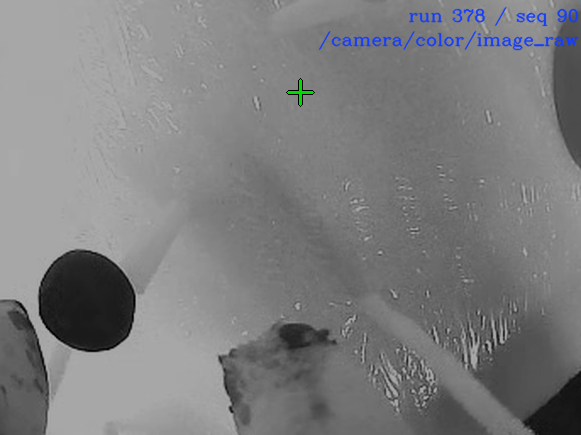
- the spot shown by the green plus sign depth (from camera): 0.172 m
